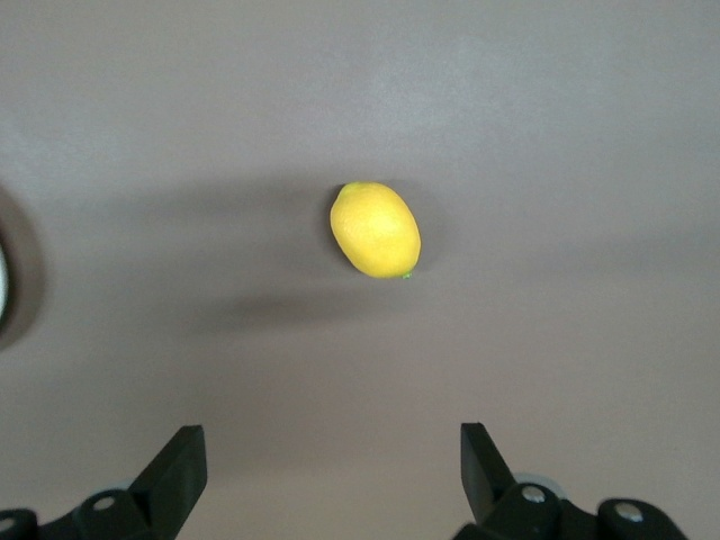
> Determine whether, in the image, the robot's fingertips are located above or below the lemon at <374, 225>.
below
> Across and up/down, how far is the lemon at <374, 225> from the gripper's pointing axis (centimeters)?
right 2 centimeters and up 7 centimeters
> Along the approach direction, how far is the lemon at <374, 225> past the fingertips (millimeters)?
179 millimeters
